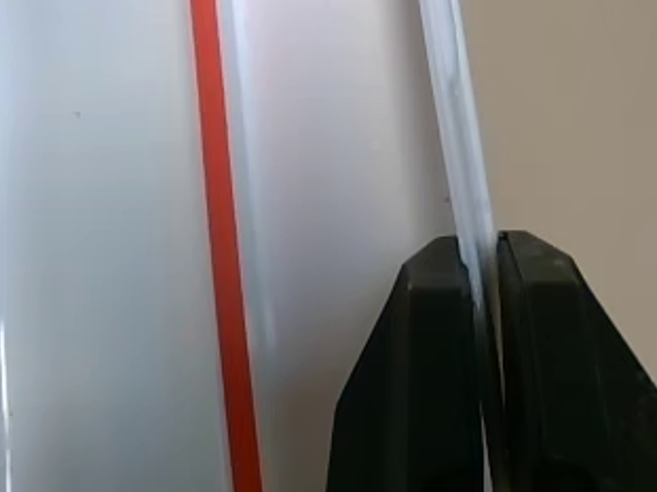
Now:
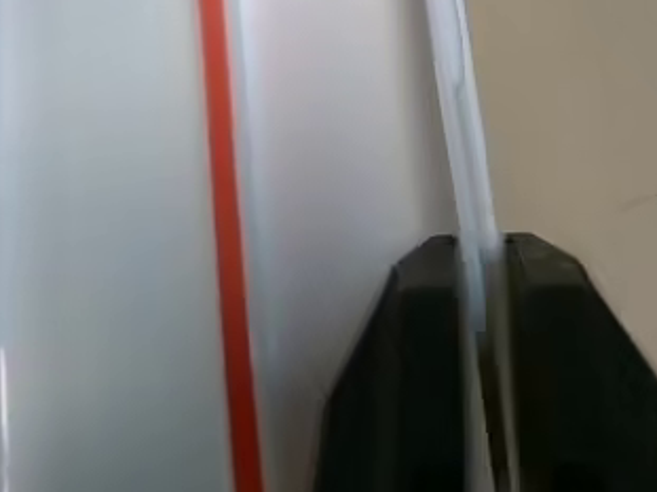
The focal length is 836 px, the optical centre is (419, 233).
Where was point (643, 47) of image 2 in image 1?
out of view
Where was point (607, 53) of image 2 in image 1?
out of view
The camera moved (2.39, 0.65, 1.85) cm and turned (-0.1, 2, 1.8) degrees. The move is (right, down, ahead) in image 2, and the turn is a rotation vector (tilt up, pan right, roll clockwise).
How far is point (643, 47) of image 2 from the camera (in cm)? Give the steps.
In image 1: out of view, so can't triangulate
Estimated depth: about 14.0 cm
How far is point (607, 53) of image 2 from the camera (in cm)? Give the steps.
In image 1: out of view, so can't triangulate
Estimated depth: about 14.0 cm
